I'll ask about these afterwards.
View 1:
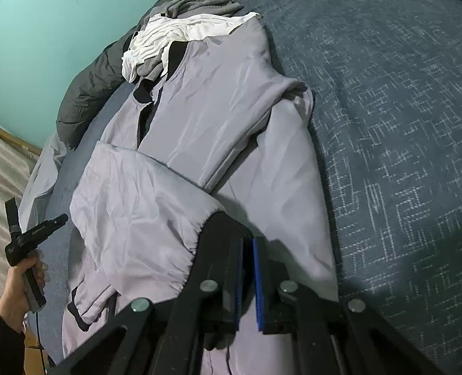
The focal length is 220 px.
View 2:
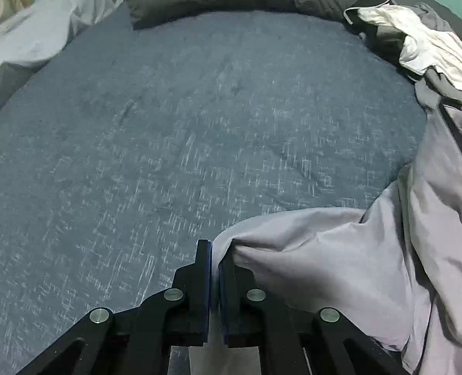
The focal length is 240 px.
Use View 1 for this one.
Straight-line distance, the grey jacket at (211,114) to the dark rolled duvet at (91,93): 35.7 in.
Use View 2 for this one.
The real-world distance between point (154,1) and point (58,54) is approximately 12.7 in.
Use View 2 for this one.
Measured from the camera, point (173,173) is 9.9 in away.
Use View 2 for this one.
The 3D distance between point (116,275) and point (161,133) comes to 6.9 in.
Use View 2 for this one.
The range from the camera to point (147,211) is 8.9 in.
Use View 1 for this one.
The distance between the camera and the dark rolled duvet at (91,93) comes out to 30.8 in.
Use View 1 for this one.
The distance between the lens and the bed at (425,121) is 4.0 in.
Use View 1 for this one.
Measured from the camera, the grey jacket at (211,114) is 8.9 in away.
